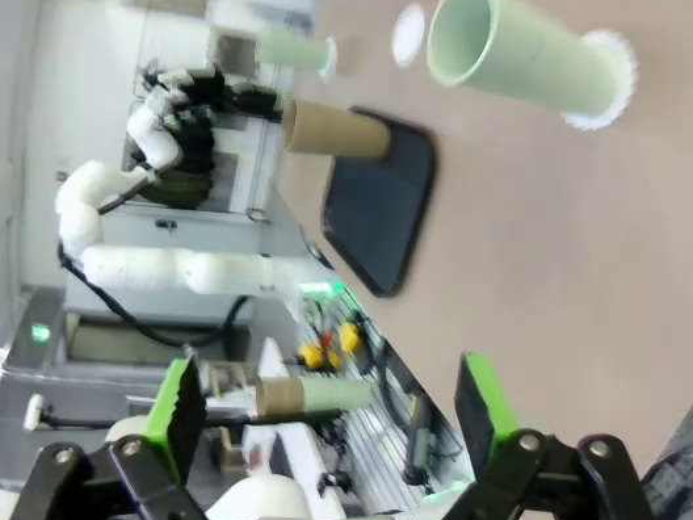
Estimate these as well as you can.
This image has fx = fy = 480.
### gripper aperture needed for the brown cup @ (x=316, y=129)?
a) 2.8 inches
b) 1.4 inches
a)

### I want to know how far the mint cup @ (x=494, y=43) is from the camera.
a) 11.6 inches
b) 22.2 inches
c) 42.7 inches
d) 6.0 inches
a)

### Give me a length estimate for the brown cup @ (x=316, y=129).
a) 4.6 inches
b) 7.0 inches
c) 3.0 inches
b)

